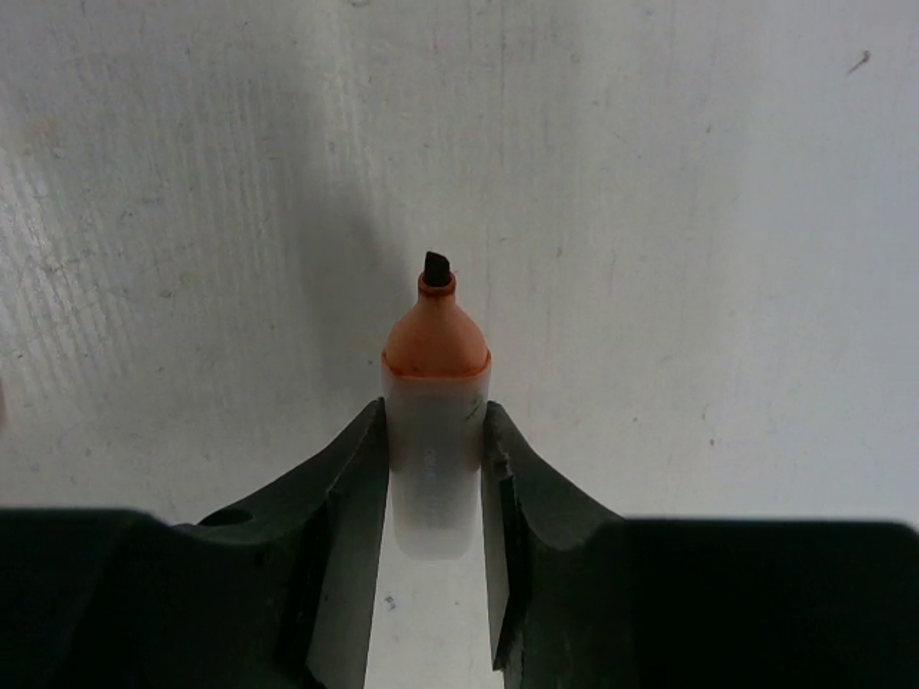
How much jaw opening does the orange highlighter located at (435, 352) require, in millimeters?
24 millimeters
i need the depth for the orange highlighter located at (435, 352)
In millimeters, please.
120 millimeters
